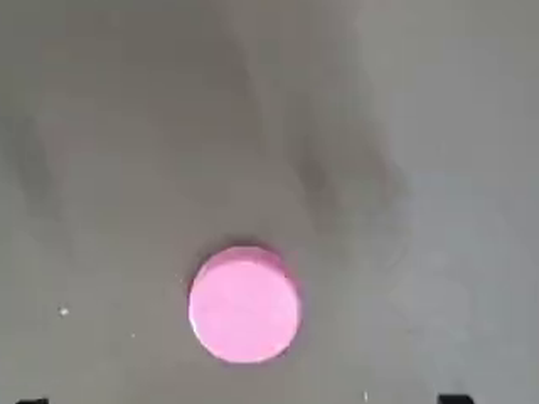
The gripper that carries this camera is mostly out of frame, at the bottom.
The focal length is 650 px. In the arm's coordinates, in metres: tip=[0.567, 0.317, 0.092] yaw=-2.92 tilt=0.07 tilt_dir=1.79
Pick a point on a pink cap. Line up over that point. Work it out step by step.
Pink cap: pixel (245, 307)
Where the gripper would land: (262, 295)
Offset right in the image ≈ -0.006 m
Offset up in the image ≈ -0.004 m
Image right, in the arm's axes = (cos(yaw), sin(yaw)) = (cos(-2.92), sin(-2.92)) = (-0.976, -0.220)
Image up, in the arm's axes = (-sin(yaw), cos(yaw)) = (0.220, -0.976)
Move = offset right × image right + offset up × image up = -0.006 × (-0.976, -0.220) + (-0.004) × (0.220, -0.976) = (0.005, 0.005) m
Target = tip + move = (0.567, 0.317) + (0.005, 0.005) = (0.572, 0.322) m
Distance to move = √(0.005² + 0.005²) = 0.007 m
Lined up before the move (within 0.02 m)? 0.007 < 0.02, so yes
